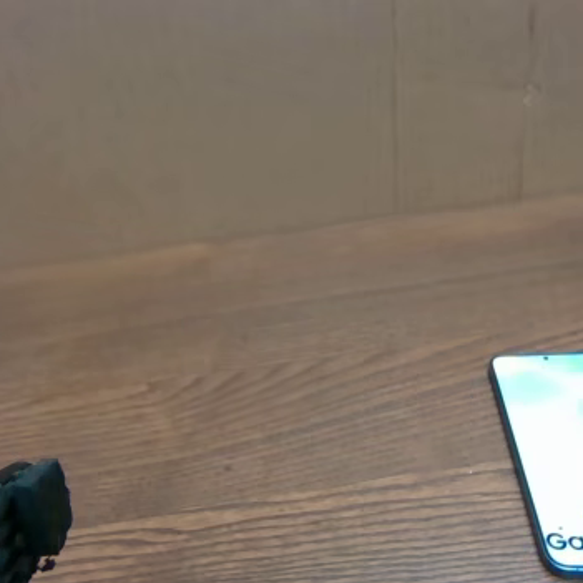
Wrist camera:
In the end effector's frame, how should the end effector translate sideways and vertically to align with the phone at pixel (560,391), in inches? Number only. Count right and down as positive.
(6.2, 5.1)

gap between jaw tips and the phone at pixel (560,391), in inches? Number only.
11.6

